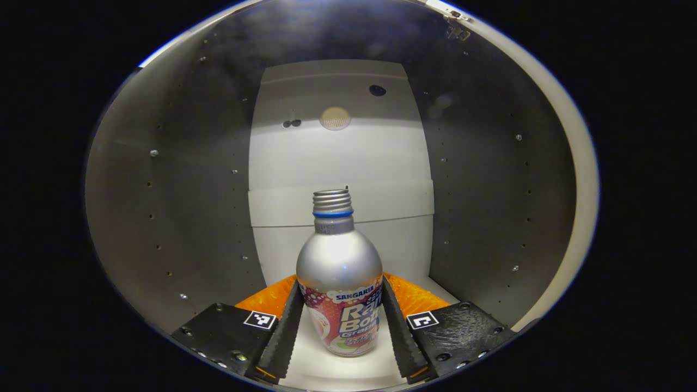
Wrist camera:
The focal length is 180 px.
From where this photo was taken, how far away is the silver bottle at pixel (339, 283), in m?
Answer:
about 0.093 m
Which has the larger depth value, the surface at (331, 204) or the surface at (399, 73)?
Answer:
the surface at (399, 73)
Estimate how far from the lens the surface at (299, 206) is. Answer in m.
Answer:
about 0.303 m
